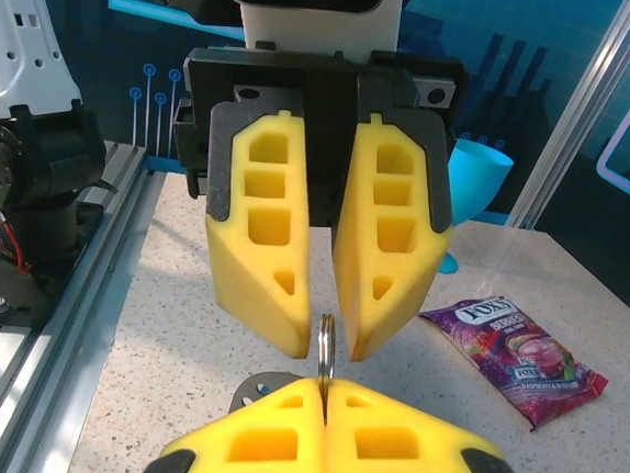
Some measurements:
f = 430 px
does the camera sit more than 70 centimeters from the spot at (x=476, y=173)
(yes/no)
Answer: No.
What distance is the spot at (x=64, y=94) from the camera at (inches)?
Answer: About 13.9 inches.
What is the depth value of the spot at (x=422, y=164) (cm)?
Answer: About 12.1 centimeters.
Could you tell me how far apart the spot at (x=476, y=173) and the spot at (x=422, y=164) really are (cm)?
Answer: About 43.4 centimeters.
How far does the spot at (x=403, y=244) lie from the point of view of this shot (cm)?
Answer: About 11.6 centimeters.
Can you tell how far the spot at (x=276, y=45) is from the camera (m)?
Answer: About 0.141 meters.
